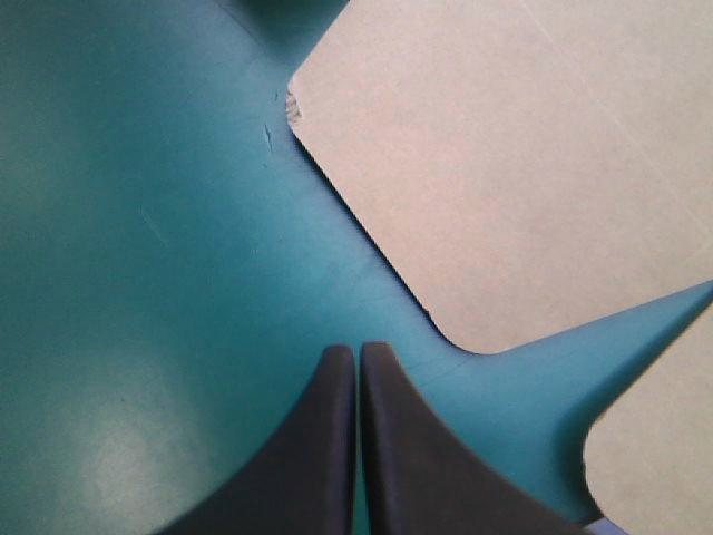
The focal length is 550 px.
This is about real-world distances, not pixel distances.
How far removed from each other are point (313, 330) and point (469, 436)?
6.5cm

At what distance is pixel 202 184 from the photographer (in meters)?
0.21

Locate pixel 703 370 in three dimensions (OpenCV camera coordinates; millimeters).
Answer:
(122, 45, 193)

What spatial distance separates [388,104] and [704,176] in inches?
4.74

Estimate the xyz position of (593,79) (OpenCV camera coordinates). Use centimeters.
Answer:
(9.3, -6.2, 21.4)

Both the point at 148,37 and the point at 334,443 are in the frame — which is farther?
the point at 148,37

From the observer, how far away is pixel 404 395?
9.3cm

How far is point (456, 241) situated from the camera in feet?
0.66

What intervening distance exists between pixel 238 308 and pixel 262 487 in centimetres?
13.4

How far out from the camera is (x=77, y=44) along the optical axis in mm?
218

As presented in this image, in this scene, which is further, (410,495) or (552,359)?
(552,359)

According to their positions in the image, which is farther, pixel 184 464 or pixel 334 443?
pixel 184 464

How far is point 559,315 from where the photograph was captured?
0.646 ft

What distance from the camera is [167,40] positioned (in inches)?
8.58

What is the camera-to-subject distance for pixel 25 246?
203 mm

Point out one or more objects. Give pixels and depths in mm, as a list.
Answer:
- box [500,166]: 208 mm

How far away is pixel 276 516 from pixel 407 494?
0.01 m

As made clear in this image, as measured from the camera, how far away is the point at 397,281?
20.0 centimetres
